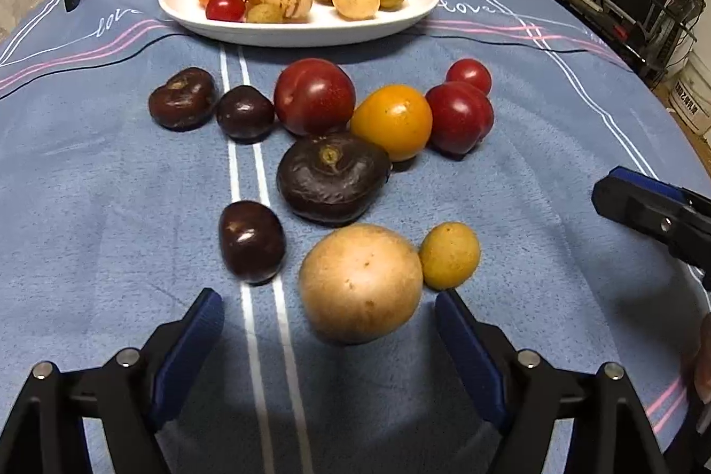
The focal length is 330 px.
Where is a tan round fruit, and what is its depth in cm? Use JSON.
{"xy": [361, 276], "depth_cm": 10.2}
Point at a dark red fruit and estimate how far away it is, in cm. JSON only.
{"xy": [314, 95], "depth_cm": 14.8}
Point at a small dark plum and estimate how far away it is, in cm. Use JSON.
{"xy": [245, 114], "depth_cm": 15.6}
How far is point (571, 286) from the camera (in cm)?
12.8
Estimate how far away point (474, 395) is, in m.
0.073
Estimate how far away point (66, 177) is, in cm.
14.8
